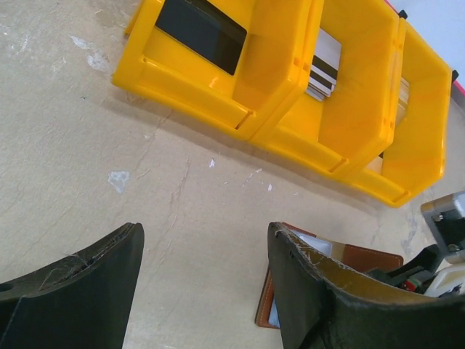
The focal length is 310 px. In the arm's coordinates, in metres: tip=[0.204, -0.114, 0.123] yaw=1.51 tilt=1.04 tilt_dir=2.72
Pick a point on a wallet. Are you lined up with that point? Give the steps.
Wallet: pixel (362, 258)
Where the gripper would land if it went straight down: (133, 222)
Gap right in the image: about 0.242 m
Gap up in the image: about -0.041 m
Image right, in the arm's axes = (cos(yaw), sin(yaw)) = (cos(1.51), sin(1.51)) = (0.061, 0.998)
Image up, in the arm's axes = (-sin(yaw), cos(yaw)) = (-0.998, 0.061)
Move = gap right * image right + gap up * image up = 0.242 * (0.061, 0.998) + (-0.041) * (-0.998, 0.061) = (0.056, 0.239) m
Target = tip + move = (0.204, -0.114) + (0.056, 0.239) = (0.260, 0.125) m
Length of the move = sqrt(0.056^2 + 0.239^2) = 0.245 m
Lined up (within 0.02 m)? 0.245 >= 0.02, so no
